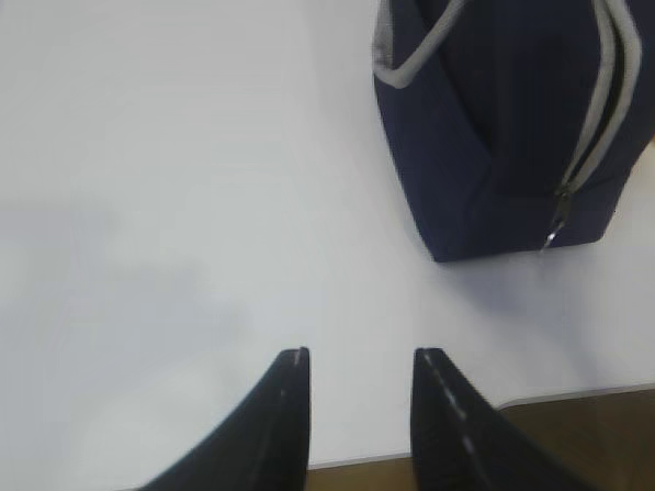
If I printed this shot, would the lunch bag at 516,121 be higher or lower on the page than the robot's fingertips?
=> higher
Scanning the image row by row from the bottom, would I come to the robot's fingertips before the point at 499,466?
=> no
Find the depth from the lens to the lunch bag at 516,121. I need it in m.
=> ~0.299 m
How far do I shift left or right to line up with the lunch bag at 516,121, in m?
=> right by 0.087 m
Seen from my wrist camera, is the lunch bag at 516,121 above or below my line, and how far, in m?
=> up by 0.030 m
